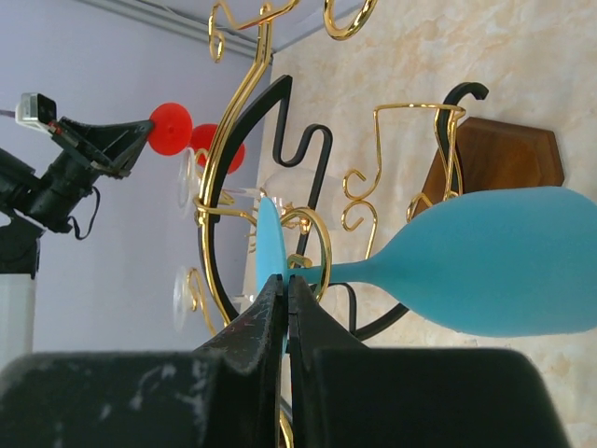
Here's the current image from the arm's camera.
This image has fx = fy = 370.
**Tell me if point (229, 429) is nearer to the camera than 0.8 inches.**
No

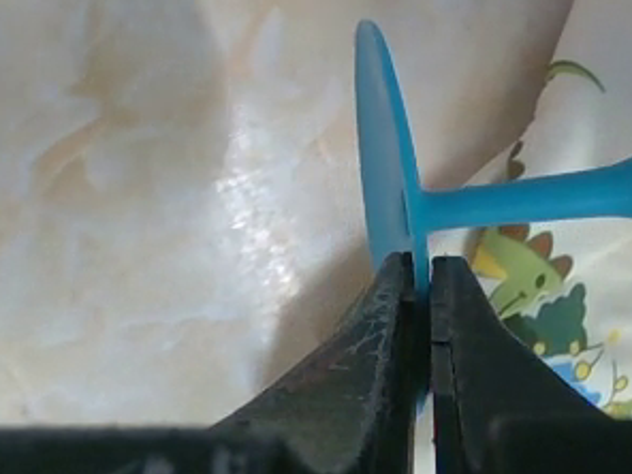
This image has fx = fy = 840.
**Tell me if point (611, 148) is nearer to the camera than 20 inches.**
Yes

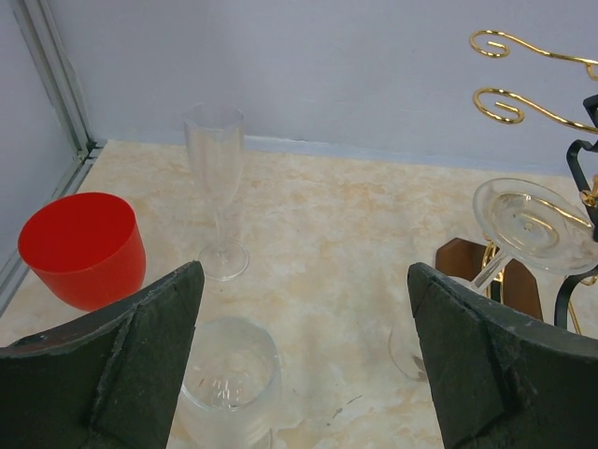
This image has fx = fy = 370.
**Tell me if point (357, 229) is nearer to the camera than 10 inches.**
No

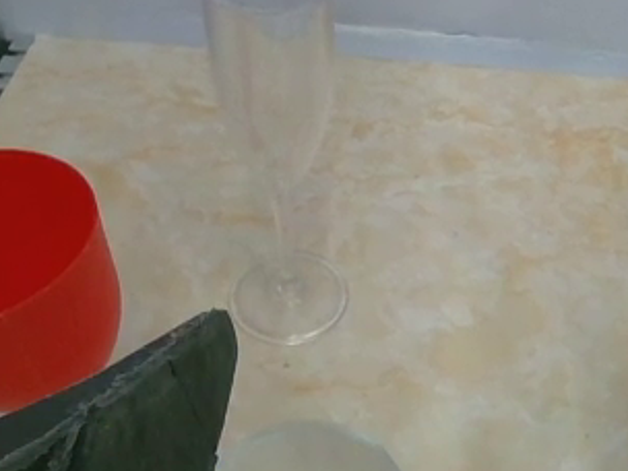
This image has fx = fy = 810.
**Tell me if point (234, 244) is nearer to the camera than 40 inches.**
Yes

